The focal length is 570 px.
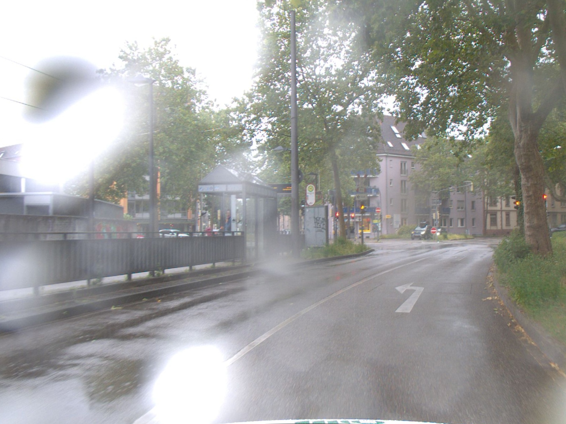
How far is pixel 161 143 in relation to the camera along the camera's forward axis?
46.7m

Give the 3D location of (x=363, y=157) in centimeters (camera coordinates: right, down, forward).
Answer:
(505, -323, 3548)

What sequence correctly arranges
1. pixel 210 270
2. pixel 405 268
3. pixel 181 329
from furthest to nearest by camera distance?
pixel 405 268
pixel 210 270
pixel 181 329

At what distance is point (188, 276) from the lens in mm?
14481

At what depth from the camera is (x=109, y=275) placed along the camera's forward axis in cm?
1279

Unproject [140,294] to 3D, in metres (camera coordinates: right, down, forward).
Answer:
(-2.83, 1.57, 11.53)

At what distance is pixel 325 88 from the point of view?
3192 centimetres

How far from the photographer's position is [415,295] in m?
10.6

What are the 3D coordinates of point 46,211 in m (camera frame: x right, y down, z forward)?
(-9.86, -0.01, 24.37)

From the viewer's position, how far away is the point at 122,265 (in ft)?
39.7

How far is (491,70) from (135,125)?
38.7 meters

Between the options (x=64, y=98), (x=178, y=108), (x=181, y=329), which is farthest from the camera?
(x=64, y=98)

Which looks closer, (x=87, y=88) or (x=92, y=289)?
(x=92, y=289)

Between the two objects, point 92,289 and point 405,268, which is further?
point 405,268

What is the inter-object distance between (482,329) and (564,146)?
28600 millimetres

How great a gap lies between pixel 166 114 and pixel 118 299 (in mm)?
42985

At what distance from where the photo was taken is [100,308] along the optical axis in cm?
999

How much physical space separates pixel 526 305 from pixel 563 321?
169 cm

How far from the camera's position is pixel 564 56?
834cm

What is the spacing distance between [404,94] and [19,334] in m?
19.7

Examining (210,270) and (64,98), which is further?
(64,98)

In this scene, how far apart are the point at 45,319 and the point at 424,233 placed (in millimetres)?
61834

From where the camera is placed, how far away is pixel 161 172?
4585 cm
